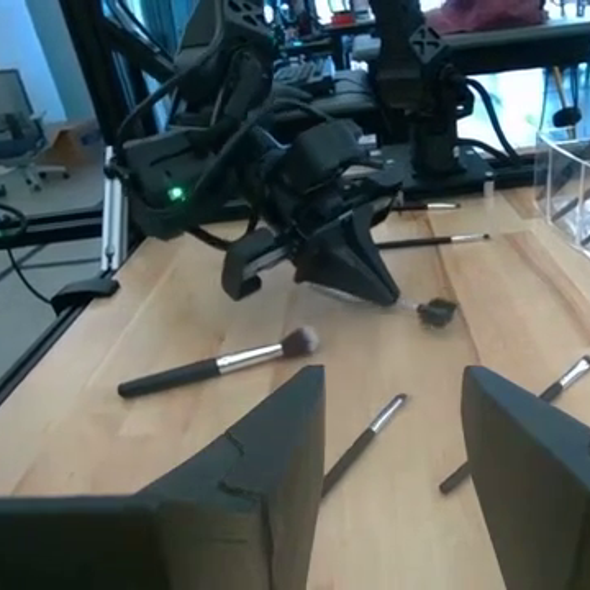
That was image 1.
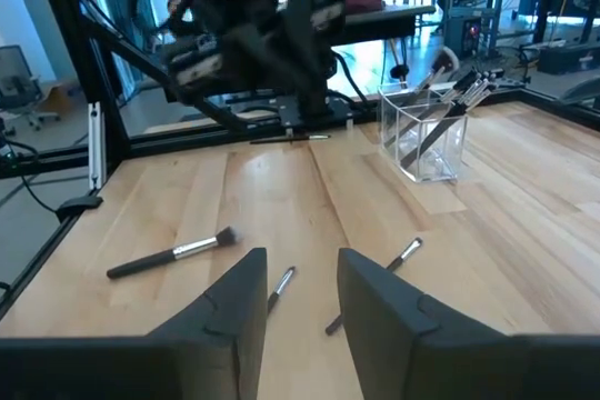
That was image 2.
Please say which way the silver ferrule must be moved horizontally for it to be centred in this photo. right
